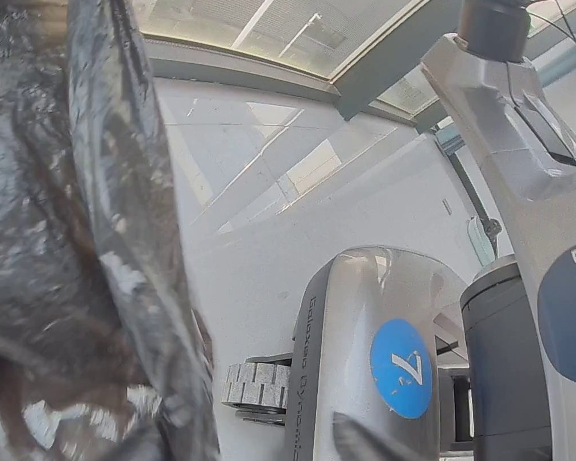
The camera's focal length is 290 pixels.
> From this vantage point, how far off is the surface at (405, 61)? Roughly is fine. Answer in a sentence.
Measured from the camera, the surface at (405, 61) is 996 millimetres away.
> Looking at this photo, what's the depth of the surface at (314, 237)? Roughly is fine. Answer in a sentence.
The surface at (314, 237) sits 673 millimetres from the camera.
> Any idea how far the surface at (503, 311) is from the surface at (314, 237)? Roughly is fine. Answer in a sentence.
A string stretched from the surface at (503, 311) to the surface at (314, 237) would measure 475 millimetres.
> From this vantage point, how far off is the surface at (377, 418)? Roughly is fine. Answer in a sentence.
From the viewpoint of this photo, the surface at (377, 418) is 218 millimetres away.
> Give the depth of the surface at (488, 384) relative to the camera. Roughly is fine. Answer in a sentence.
The distance between the lens and the surface at (488, 384) is 207 millimetres.
> Give an estimate of the distance between the surface at (283, 190) and the surface at (296, 85). Roughly is fine. Answer in a sentence.
The distance separating the surface at (283, 190) and the surface at (296, 85) is roughly 457 millimetres.
> From the camera's point of view, which is nearer: the surface at (283, 190) or the surface at (296, 85)? Answer in a sentence.
Looking at the surface at (283, 190) and the surface at (296, 85), the camera sits closer to the surface at (283, 190).
